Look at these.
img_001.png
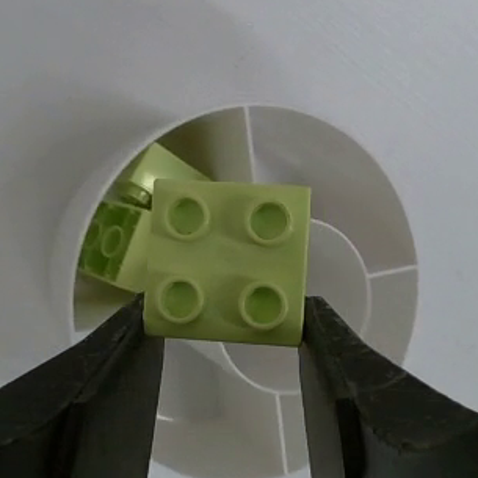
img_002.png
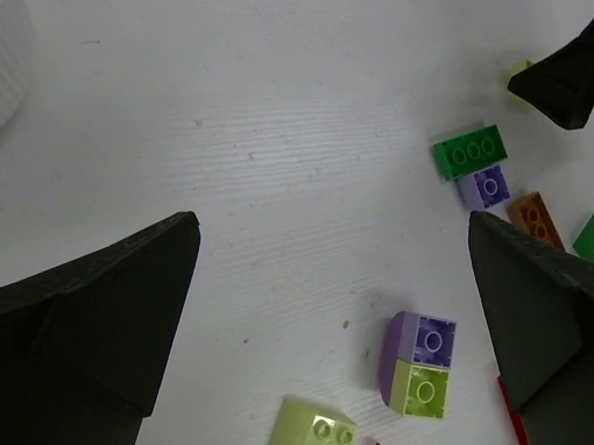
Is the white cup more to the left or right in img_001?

right

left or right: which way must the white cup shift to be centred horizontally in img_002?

right

